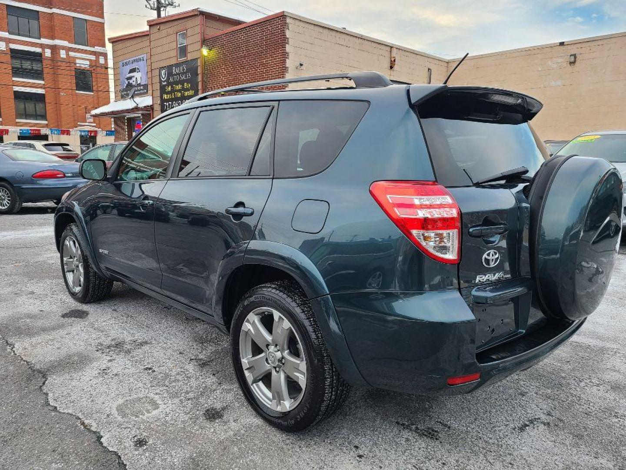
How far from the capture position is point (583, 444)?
2.26 meters

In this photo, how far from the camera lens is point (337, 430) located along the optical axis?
236 centimetres

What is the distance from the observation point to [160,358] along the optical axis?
3.14 m

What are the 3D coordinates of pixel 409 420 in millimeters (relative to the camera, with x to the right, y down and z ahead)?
(518, 991, 2455)

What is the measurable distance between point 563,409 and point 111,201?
11.2ft

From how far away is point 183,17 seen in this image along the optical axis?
16.9 metres

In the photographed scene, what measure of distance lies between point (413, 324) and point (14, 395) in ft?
7.60

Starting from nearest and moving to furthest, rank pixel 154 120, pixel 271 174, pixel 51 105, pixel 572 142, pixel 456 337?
pixel 456 337, pixel 271 174, pixel 154 120, pixel 572 142, pixel 51 105

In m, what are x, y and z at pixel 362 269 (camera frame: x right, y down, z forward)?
(0.20, 0.14, 1.90)

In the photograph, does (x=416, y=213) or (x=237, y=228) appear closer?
(x=416, y=213)

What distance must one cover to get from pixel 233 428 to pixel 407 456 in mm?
877

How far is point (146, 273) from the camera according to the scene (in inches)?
131

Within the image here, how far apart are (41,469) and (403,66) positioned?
17539 millimetres

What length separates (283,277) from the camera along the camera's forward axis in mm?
2367

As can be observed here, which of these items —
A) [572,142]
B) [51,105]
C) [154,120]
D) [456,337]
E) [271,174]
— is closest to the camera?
[456,337]

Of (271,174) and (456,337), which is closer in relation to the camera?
(456,337)

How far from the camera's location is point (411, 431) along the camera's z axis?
92.8 inches

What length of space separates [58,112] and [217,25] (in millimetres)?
34784

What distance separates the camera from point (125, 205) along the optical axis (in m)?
3.43

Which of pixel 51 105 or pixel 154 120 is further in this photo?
pixel 51 105

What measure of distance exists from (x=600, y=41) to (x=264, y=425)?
18000 millimetres

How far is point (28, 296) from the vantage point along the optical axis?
176 inches

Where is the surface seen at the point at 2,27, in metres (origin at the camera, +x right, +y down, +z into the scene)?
(-27.94, -18.63, 41.22)
